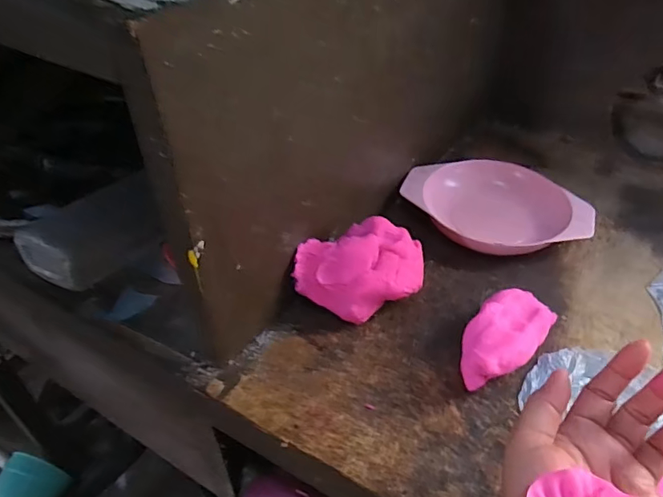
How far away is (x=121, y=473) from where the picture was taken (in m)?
1.094

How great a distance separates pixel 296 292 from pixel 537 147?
1.368 feet

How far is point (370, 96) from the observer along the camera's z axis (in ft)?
1.398

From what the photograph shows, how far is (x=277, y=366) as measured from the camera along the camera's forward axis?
1.267 feet

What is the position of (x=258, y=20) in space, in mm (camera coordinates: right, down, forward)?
(-37, -120, 294)

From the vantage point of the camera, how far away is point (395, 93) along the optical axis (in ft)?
1.518

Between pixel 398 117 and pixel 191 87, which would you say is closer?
pixel 191 87

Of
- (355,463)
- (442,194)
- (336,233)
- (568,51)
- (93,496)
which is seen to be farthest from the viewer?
(93,496)

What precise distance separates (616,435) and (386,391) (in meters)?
0.160

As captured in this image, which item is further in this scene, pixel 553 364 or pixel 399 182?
pixel 399 182

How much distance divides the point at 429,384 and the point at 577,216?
0.246 metres

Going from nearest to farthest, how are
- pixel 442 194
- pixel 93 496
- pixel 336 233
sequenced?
pixel 336 233 < pixel 442 194 < pixel 93 496

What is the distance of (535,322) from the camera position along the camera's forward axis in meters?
0.385

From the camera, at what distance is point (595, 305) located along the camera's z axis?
431 mm

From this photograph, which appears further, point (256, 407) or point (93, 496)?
point (93, 496)

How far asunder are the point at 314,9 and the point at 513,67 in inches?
17.36

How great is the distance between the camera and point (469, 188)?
52.8cm

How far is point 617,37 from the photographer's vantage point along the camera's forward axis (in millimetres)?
612

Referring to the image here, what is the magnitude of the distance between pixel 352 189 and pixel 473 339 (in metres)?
0.175

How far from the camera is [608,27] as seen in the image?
0.615 m

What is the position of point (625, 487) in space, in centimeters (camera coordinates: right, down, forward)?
(14.6, 11.8, 22.9)

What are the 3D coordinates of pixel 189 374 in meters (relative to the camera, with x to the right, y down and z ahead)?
(-0.102, 0.094, 0.380)

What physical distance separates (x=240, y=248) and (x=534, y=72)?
0.513 metres
